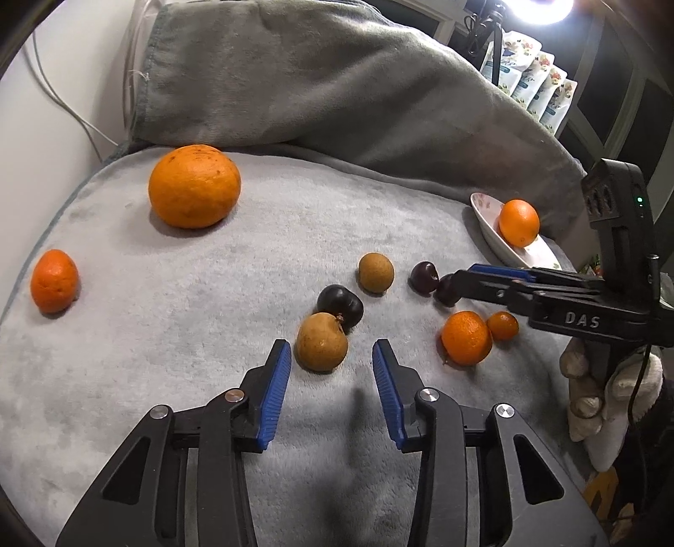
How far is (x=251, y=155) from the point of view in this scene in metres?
0.259

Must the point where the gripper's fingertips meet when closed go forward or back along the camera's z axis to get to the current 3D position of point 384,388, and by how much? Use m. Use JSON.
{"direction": "back", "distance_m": 0.039}

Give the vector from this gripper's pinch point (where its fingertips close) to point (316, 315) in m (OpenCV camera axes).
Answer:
(-0.007, -0.016, 0.001)

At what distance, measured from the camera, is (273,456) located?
9.3cm

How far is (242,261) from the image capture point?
0.163 metres

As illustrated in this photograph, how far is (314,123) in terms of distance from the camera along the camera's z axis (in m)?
0.250

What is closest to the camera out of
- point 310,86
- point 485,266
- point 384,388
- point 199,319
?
point 384,388

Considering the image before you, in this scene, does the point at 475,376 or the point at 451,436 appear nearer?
the point at 451,436

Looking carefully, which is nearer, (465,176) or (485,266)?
(485,266)

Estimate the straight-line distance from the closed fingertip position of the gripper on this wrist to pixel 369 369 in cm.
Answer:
2.7

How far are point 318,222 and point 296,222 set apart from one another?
1.8 centimetres

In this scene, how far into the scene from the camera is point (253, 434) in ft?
0.205

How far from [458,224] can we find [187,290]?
0.297 metres

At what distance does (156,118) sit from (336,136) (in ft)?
0.698

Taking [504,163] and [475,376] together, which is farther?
[504,163]

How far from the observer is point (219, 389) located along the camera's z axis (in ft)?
0.350

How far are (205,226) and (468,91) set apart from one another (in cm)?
33.3

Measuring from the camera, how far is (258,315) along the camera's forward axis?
0.463ft

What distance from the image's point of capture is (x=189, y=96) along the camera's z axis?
197mm

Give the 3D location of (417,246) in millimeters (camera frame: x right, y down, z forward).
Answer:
(79, -31, 231)

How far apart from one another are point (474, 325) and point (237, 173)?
0.643 feet

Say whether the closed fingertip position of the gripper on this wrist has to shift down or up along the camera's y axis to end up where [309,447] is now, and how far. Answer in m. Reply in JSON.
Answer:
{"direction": "down", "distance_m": 0.042}

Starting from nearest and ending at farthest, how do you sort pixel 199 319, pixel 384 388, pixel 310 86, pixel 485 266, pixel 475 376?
pixel 384 388, pixel 199 319, pixel 475 376, pixel 485 266, pixel 310 86

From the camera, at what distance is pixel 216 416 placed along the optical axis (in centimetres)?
6.4

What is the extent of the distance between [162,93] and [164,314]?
235mm

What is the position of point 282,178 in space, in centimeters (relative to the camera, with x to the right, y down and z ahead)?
(-5.0, -10.2, 24.2)

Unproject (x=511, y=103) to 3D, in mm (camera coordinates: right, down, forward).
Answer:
(254, -250, 234)
